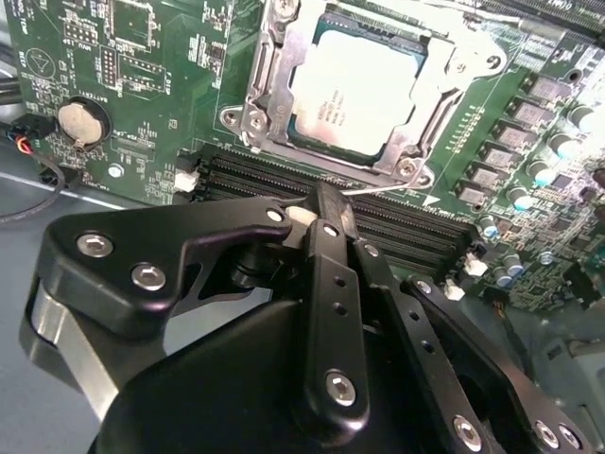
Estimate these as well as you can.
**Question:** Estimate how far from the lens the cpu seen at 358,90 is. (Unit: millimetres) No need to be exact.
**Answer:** Roughly 149 millimetres

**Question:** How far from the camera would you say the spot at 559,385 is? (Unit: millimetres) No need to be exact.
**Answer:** Roughly 177 millimetres

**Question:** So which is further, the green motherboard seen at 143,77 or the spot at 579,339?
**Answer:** The spot at 579,339

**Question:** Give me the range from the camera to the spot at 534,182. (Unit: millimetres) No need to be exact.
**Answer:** Roughly 174 millimetres

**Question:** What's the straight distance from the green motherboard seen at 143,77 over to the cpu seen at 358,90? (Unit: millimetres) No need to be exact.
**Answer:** Roughly 94 millimetres

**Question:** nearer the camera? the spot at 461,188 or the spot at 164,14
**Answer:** The spot at 164,14

